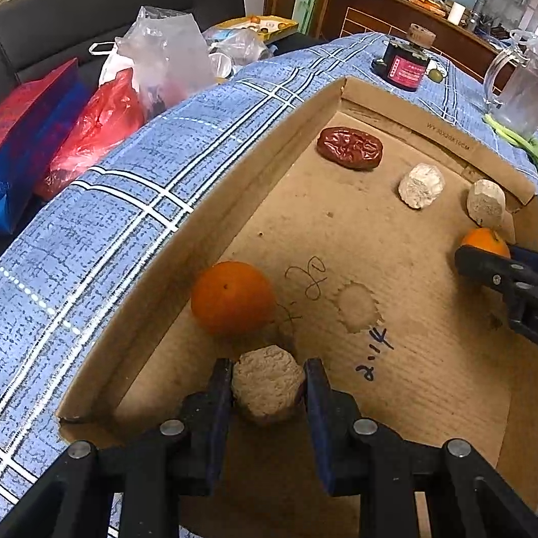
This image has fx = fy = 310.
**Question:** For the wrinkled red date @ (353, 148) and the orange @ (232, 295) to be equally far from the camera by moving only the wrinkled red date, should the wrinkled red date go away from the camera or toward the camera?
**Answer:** toward the camera

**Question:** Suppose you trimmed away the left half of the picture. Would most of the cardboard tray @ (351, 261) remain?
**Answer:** yes

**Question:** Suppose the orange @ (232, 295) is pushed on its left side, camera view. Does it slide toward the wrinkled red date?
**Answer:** yes

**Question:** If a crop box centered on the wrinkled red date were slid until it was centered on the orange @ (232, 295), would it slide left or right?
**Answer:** left

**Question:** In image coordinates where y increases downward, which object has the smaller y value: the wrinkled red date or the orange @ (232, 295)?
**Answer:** the wrinkled red date

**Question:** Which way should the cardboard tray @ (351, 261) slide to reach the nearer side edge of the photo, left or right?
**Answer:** right

